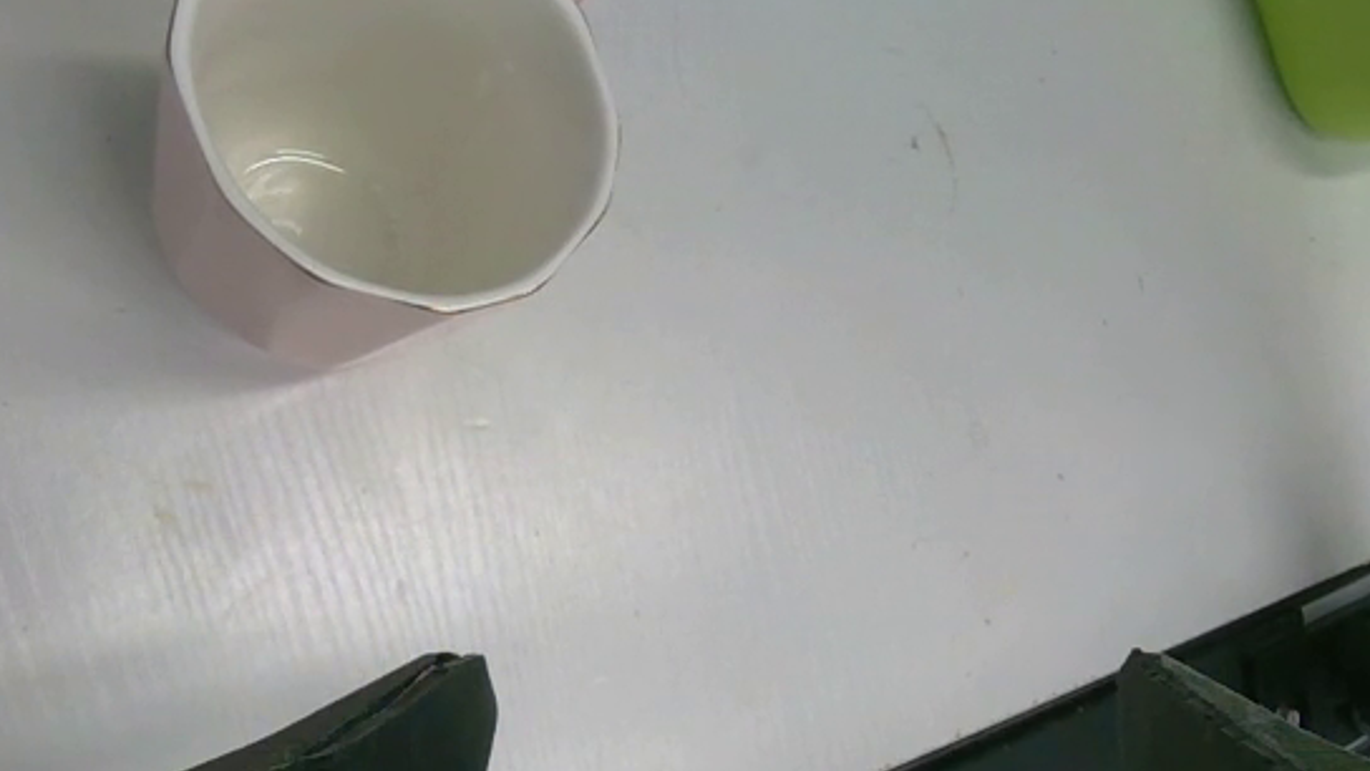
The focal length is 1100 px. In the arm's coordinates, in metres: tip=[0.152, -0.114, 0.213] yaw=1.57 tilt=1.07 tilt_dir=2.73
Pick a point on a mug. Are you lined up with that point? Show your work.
Mug: pixel (384, 94)
Going straight down, the gripper lands at: (391, 643)
Gap right in the picture ≈ -0.021 m
Gap up in the picture ≈ 0.134 m
Picture right, in the arm's axes = (cos(yaw), sin(yaw)) = (cos(1.57), sin(1.57)) = (0.001, 1.000)
Picture up, in the arm's axes = (-sin(yaw), cos(yaw)) = (-1.000, 0.001)
Move = gap right × picture right + gap up × picture up = -0.021 × (0.001, 1.000) + 0.134 × (-1.000, 0.001) = (-0.134, -0.021) m
New position = tip + move = (0.152, -0.114) + (-0.134, -0.021) = (0.018, -0.135) m
Length of the move = √((-0.134)² + (-0.021)²) = 0.136 m
Lined up (within 0.02 m)? 0.136 ≥ 0.02, so no
